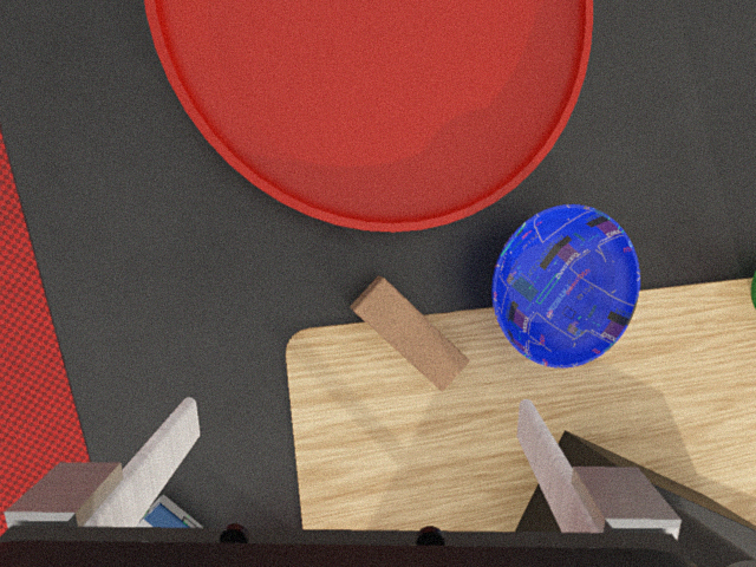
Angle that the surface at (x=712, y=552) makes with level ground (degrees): 90°
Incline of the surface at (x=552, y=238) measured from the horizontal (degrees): 40°
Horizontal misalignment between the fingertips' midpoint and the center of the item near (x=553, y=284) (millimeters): 137 millimeters
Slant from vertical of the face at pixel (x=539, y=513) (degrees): 0°
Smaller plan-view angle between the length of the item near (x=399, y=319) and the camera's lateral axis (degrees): 44°
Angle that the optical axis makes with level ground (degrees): 77°
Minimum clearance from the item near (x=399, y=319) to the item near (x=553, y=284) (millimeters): 25 millimeters
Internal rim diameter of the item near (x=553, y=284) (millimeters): 88 millimeters
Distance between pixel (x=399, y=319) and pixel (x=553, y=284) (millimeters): 102 millimeters
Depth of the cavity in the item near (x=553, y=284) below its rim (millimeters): 25 millimeters
